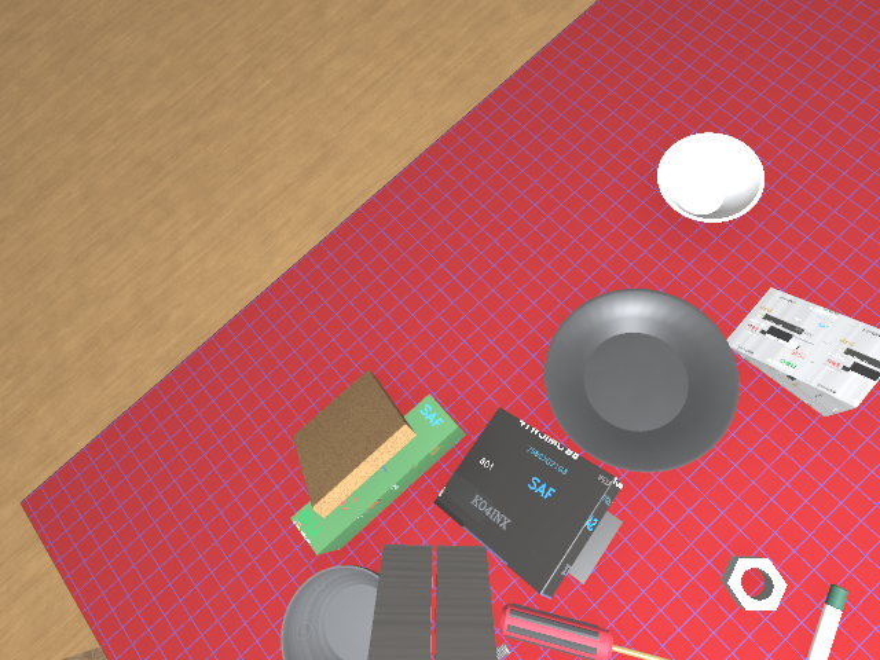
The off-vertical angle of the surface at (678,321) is 59 degrees.
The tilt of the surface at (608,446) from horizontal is 31 degrees.
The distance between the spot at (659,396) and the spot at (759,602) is 0.150m.
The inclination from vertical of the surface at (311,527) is 90 degrees.
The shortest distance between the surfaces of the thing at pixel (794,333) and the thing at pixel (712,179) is 0.063m.
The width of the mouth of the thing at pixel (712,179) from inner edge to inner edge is 0.075m.
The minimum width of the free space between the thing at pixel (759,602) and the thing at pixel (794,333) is 0.114m.
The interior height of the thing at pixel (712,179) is 0.028m.
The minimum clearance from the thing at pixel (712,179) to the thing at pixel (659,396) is 0.062m.
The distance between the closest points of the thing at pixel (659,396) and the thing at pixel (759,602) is 0.068m.
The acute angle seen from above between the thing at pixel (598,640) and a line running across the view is 12 degrees.
